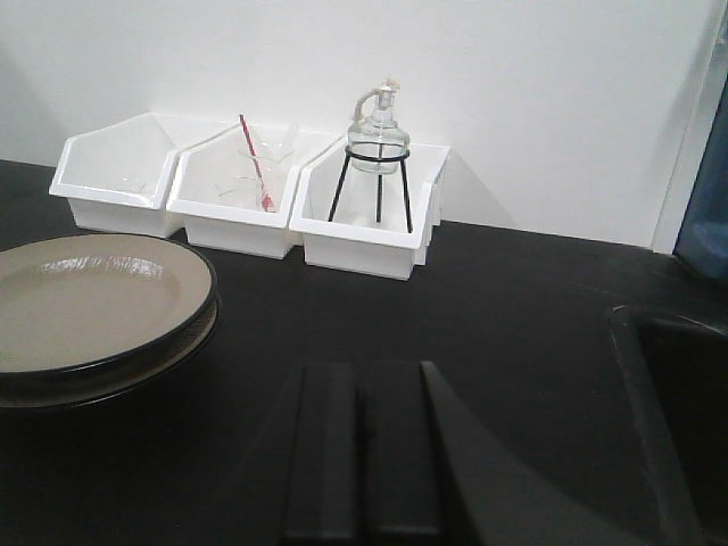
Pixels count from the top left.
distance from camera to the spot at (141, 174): 857 mm
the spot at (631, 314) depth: 623 mm
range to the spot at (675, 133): 729 mm
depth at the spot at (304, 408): 98 mm
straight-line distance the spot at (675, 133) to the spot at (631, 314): 266 mm
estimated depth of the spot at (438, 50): 757 mm
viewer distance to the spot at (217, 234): 705 mm
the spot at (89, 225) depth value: 751 mm
